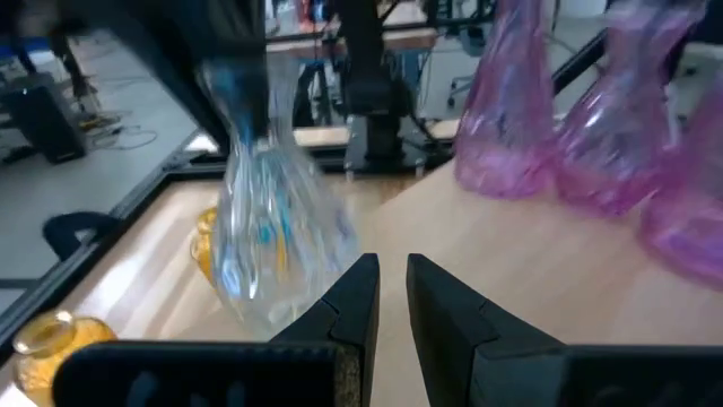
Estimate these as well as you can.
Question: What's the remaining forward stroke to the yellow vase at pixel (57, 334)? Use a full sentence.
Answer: Looking down the gripper's axis, the fingertips are behind the yellow vase at pixel (57, 334) by 4.6 inches.

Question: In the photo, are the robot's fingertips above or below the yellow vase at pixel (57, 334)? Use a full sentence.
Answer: The robot's fingertips appear above the yellow vase at pixel (57, 334) in the photo.

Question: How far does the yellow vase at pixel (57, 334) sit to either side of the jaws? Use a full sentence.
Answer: The lateral offset of the yellow vase at pixel (57, 334) from the gripper fingertips is 9.1 inches left.

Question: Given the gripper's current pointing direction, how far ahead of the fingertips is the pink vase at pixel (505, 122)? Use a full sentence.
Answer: The axial distance from the jaws to the pink vase at pixel (505, 122) is 5.5 inches.

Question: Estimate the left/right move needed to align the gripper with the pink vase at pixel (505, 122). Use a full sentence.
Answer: Relative to the jaws, the side-to-side position of the pink vase at pixel (505, 122) is 3.1 inches right.

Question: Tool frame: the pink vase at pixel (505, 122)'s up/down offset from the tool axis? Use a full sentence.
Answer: The gripper-frame vertical offset from the gripper line to the pink vase at pixel (505, 122) comes out to 1.0 inches up.

